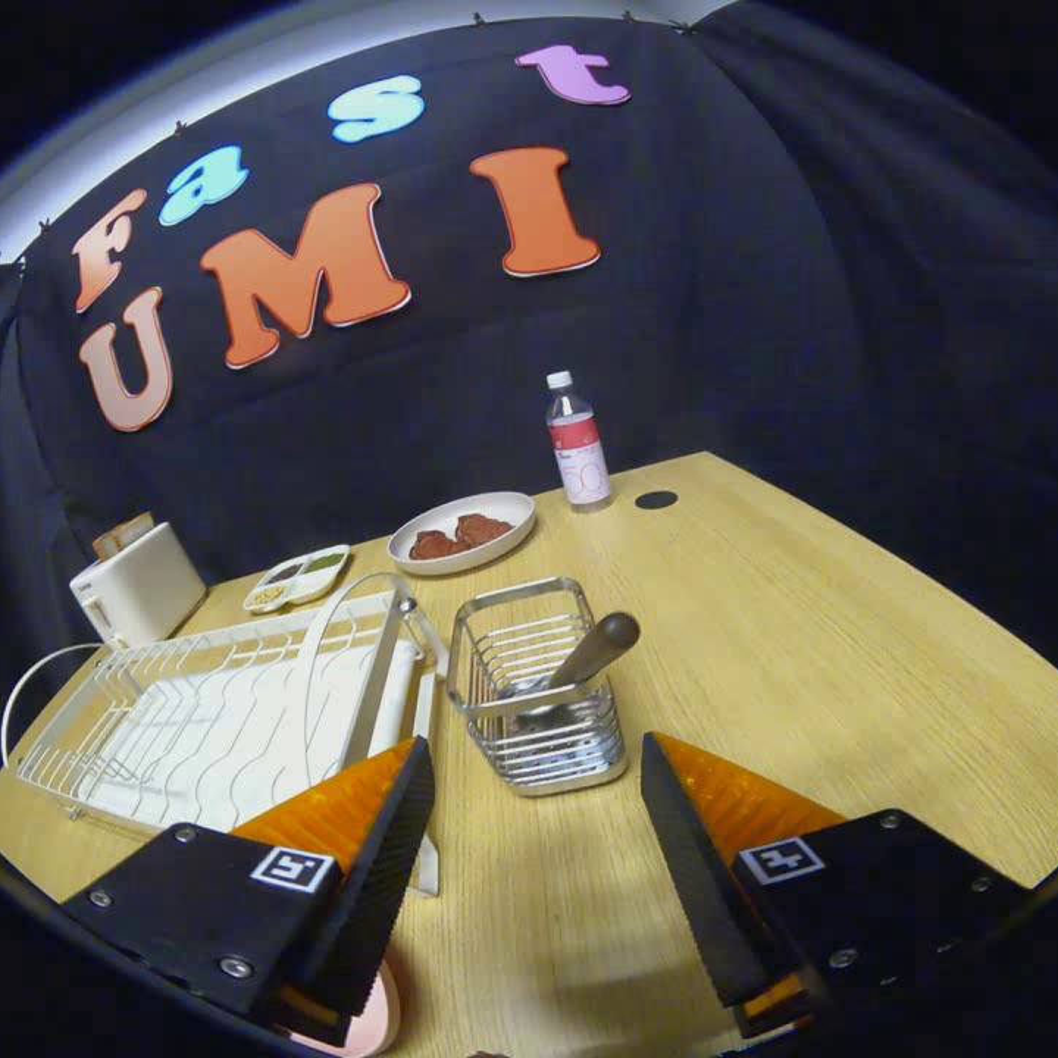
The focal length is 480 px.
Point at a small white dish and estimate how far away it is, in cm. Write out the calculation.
Location: (498, 504)
Endpoints: (388, 553), (533, 516)
Size in the image = sqrt((533 - 388)**2 + (553 - 516)**2) = 150 px
Physical size ~ 20.7 cm
Depth = focal length * physical size / size in the image = 480 * 20.7 / 150 = 66.2 cm
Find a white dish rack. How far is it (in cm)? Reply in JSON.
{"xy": [199, 729], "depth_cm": 34.7}
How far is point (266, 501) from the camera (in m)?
0.82
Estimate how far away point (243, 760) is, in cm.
30.1
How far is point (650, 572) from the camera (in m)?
0.45
